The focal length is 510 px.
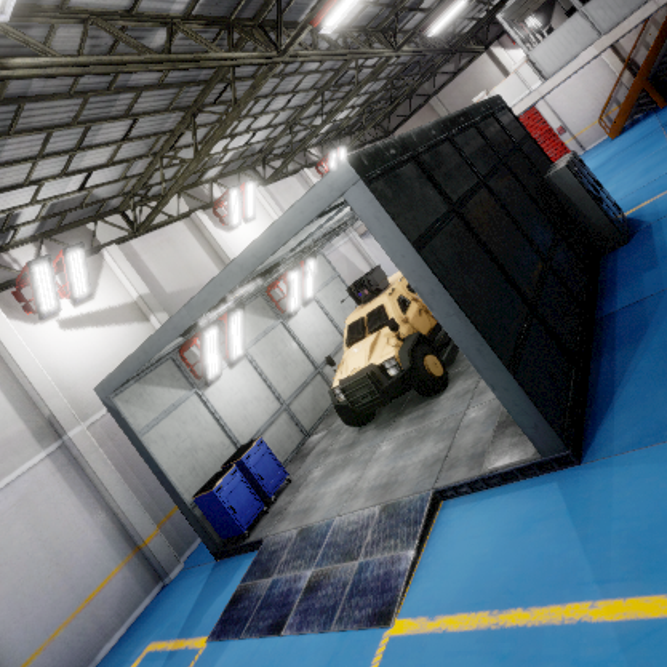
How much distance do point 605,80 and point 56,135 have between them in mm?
28434

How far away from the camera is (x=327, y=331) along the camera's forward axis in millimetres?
16843

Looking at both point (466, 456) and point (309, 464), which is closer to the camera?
point (466, 456)

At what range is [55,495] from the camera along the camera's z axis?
11227 millimetres

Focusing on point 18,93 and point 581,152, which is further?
point 581,152

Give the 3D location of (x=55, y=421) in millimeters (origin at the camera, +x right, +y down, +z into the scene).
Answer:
(-6494, 2027, 11598)

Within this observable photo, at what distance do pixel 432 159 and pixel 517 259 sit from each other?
214 centimetres

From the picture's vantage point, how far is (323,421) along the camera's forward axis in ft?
48.2

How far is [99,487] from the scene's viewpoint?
11.8 metres

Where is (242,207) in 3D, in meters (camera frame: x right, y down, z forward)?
(-3.70, -5.11, 19.86)

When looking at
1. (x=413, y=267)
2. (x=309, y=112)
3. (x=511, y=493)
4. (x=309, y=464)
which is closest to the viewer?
(x=413, y=267)

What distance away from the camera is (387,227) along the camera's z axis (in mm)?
6187

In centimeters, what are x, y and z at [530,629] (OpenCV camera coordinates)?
(168, 255, 506)

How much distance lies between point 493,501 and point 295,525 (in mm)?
4099

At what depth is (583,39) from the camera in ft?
57.4

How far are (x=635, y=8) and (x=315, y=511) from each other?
60.3 ft

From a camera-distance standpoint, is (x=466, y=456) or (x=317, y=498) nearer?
(x=466, y=456)

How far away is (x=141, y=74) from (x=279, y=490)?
960 cm

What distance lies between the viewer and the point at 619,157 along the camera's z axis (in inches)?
839

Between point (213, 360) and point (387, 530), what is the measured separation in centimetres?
638

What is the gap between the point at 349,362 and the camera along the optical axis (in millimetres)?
11384

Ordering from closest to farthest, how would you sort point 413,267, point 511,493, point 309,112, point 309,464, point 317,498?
point 413,267
point 511,493
point 317,498
point 309,464
point 309,112

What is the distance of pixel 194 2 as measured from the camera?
8.80 m
